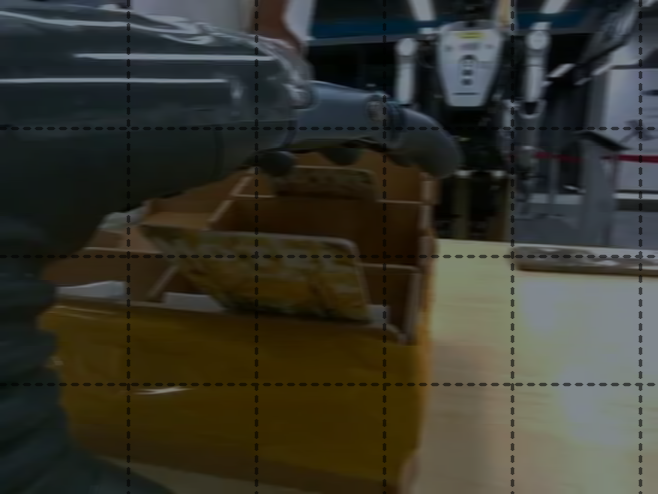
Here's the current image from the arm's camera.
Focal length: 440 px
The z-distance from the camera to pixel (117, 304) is 164 millimetres.
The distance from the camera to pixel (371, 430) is 148 millimetres.
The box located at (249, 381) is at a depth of 155 millimetres.
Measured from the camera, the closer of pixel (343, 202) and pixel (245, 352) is pixel (245, 352).
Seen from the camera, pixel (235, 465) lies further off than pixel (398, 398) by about 26 millimetres.
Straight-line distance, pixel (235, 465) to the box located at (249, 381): 39 millimetres.
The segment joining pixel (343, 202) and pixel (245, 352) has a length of 88 millimetres.
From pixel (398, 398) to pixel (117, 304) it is 106 millimetres.
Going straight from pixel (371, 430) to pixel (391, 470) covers 17 millimetres.
